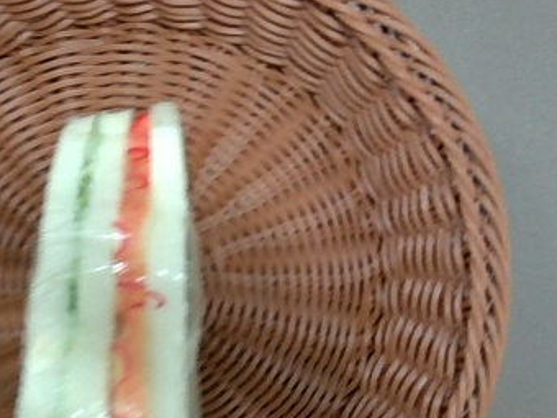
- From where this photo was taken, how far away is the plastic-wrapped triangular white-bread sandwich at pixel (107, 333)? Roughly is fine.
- 7 in
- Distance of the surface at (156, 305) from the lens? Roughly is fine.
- 8 in
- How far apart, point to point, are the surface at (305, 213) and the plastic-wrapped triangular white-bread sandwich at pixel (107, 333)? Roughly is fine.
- 5 in
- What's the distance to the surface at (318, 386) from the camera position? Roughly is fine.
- 11 in
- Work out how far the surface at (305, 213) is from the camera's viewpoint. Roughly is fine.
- 11 in
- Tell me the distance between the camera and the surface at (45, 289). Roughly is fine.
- 8 in
